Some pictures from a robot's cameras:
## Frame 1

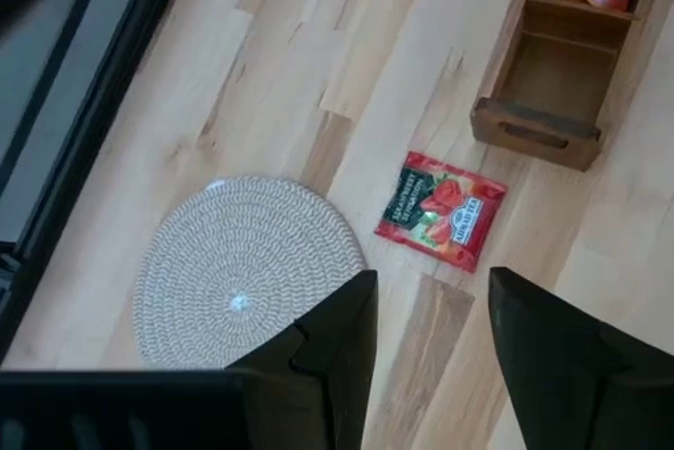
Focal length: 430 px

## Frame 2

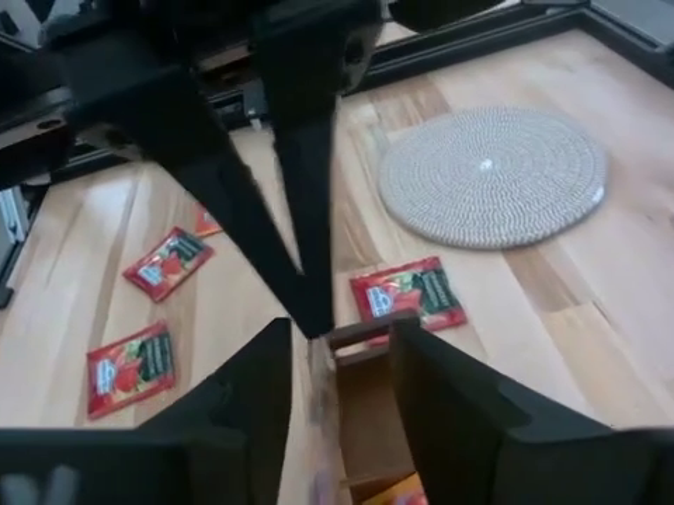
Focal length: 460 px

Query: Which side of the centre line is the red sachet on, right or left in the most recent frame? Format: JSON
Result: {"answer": "left"}
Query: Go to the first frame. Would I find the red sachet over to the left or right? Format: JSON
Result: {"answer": "right"}
